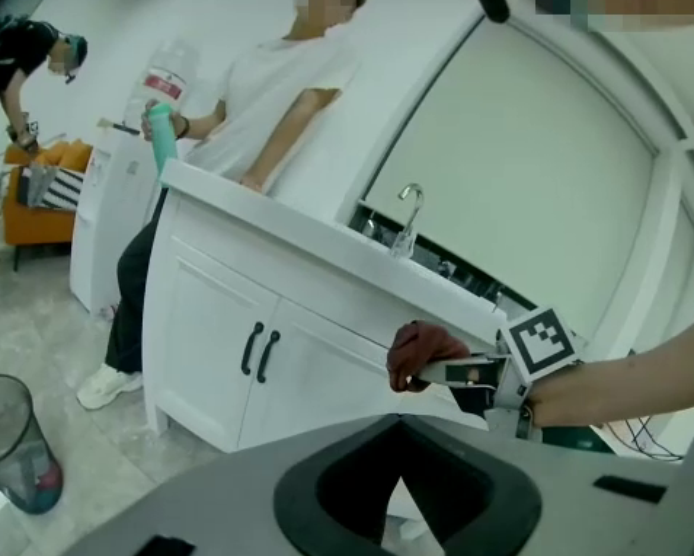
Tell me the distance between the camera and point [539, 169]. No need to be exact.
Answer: Approximately 800 millimeters
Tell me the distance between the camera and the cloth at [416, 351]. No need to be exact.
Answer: Approximately 238 millimeters
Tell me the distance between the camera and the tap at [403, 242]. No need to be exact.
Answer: Approximately 709 millimeters
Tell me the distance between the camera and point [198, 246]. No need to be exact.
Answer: Approximately 417 millimeters
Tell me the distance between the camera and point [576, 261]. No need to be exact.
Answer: Approximately 779 millimeters
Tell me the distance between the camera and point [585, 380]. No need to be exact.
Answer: Approximately 125 millimeters
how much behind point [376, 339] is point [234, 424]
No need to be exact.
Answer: Approximately 82 millimeters
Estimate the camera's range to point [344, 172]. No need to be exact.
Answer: Approximately 819 millimeters
